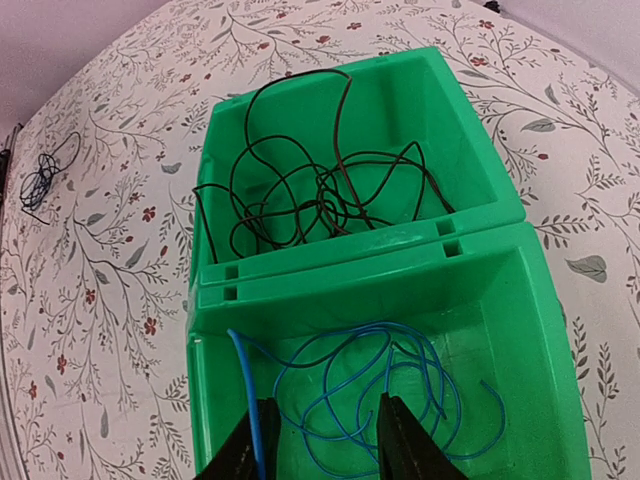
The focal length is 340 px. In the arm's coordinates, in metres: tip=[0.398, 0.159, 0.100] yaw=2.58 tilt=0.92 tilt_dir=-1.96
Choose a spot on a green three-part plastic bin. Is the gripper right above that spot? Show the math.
Green three-part plastic bin: at (463, 275)
Going straight down, the gripper lands at: (363, 402)
Offset right in the picture ≈ 0.053 m
Offset up in the picture ≈ 0.049 m
Picture right, in the arm's axes = (cos(yaw), sin(yaw)) = (cos(2.58), sin(2.58)) = (-0.846, 0.533)
Picture up, in the arm's axes = (-sin(yaw), cos(yaw)) = (-0.533, -0.846)
Move = offset right × picture right + offset up × picture up = 0.053 × (-0.846, 0.533) + 0.049 × (-0.533, -0.846) = (-0.071, -0.013) m
Goal = tip + move = (0.398, 0.159) + (-0.071, -0.013) = (0.327, 0.146) m
Distance to move = √((-0.071)² + (-0.013)²) = 0.072 m
Lined up (within 0.02 m)? 0.072 ≥ 0.02, so no
